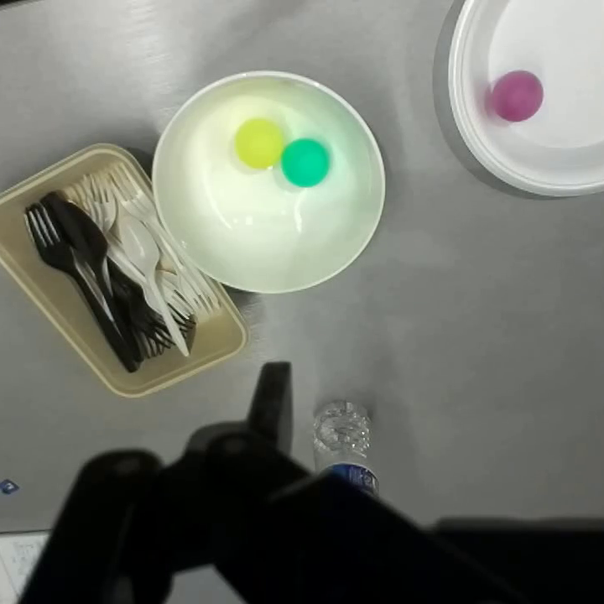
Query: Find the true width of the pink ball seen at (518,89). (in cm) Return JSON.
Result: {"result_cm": 4}
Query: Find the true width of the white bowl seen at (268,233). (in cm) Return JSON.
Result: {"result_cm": 17}
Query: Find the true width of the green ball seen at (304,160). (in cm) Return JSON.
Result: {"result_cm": 4}
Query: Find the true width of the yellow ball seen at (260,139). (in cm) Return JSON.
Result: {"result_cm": 4}
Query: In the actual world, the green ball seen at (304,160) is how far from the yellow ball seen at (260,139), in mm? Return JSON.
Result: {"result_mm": 39}
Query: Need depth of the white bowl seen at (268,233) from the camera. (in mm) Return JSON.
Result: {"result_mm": 543}
